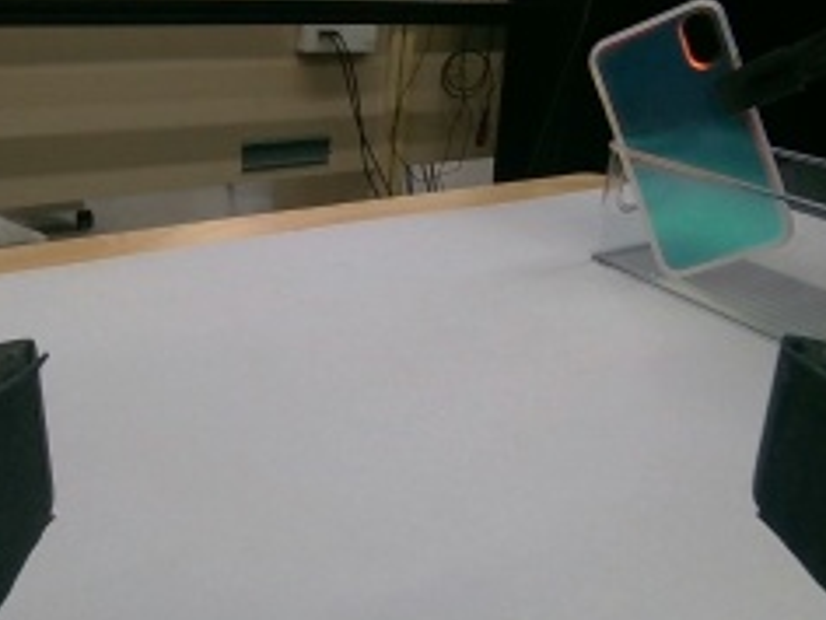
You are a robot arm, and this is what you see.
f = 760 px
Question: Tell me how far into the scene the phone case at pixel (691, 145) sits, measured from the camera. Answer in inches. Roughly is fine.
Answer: 17 inches.

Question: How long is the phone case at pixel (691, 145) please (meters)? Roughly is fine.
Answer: 0.14 meters.

